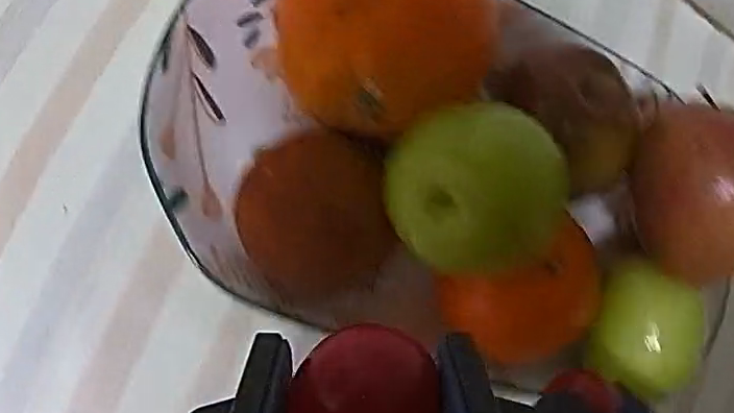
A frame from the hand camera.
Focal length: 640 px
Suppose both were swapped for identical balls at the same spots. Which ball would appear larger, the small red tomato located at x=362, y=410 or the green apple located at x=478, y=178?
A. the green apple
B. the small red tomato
B.

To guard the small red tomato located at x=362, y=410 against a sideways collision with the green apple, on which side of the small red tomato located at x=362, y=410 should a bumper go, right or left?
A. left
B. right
B.

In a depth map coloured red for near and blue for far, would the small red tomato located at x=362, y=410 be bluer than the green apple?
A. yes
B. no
B.

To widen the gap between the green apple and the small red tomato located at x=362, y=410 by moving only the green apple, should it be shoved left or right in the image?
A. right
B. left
A.

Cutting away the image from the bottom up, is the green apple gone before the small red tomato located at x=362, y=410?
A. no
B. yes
A.

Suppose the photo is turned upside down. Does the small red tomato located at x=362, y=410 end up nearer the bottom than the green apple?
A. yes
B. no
B.

